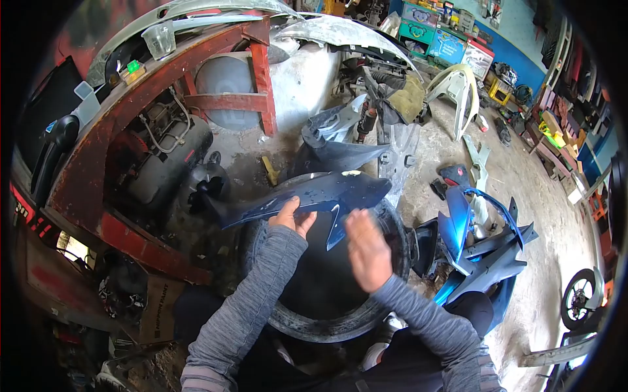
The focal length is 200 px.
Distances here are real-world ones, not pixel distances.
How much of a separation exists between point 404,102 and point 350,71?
792 mm

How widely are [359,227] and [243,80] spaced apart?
864 mm

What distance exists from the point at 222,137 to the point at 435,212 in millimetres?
1190

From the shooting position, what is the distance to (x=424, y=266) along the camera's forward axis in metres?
0.729

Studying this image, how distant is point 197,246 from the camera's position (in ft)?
2.375

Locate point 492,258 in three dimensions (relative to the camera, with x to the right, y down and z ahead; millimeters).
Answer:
(770, 248, 607)

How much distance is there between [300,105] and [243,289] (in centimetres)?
81.2

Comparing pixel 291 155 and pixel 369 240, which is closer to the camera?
pixel 369 240

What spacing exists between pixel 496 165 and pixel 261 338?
5.748ft

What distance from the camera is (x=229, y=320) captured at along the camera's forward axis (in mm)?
240

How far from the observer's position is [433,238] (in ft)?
2.462

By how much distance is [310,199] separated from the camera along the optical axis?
40.0cm

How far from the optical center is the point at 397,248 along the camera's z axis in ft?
1.786

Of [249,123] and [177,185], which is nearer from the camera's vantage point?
[177,185]

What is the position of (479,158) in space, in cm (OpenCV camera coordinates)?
(110.3, -30.2, 101.7)

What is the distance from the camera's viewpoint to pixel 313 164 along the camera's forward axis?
776 mm

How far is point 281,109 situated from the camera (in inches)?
35.35

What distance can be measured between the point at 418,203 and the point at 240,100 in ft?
3.167

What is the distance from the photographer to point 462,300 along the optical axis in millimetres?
323

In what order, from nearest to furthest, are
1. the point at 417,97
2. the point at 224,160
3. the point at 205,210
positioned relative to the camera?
the point at 417,97 → the point at 205,210 → the point at 224,160

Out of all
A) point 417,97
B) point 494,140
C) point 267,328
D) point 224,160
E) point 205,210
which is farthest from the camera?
point 494,140

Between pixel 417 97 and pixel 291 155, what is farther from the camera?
pixel 291 155

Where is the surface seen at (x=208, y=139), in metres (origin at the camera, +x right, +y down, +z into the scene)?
(-0.509, -0.294, 0.811)
